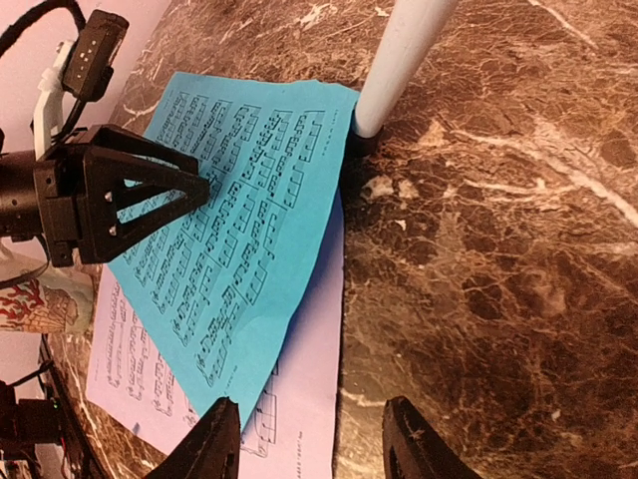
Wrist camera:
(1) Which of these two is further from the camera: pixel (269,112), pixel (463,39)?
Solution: pixel (269,112)
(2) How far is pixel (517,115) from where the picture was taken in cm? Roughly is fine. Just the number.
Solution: 12
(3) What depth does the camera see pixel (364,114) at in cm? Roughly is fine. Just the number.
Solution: 12
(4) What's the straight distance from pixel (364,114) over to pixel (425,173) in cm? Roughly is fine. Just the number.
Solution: 4
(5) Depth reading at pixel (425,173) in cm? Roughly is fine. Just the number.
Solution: 15
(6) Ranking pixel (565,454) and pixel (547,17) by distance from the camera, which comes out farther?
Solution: pixel (547,17)
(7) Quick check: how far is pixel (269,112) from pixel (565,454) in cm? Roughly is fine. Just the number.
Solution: 24
